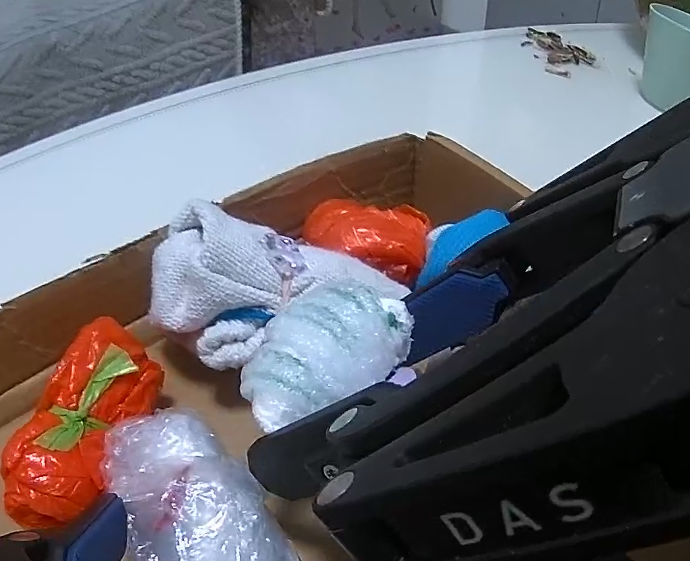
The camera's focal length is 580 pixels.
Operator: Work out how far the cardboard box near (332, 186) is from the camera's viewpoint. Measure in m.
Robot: 0.247 meters.
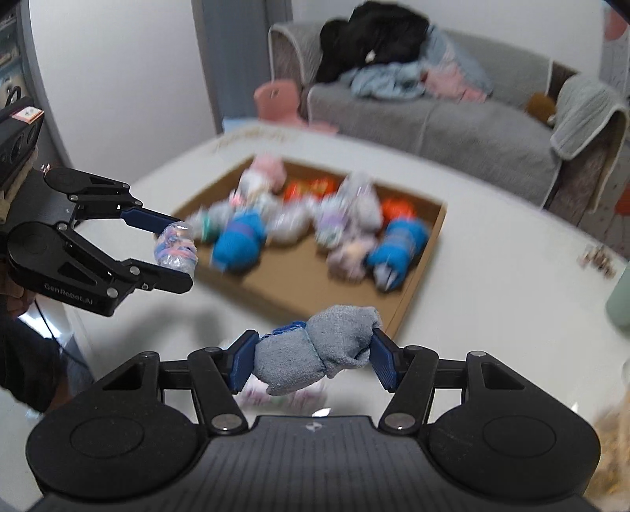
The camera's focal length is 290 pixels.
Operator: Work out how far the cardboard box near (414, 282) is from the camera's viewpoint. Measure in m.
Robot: 0.250 meters.
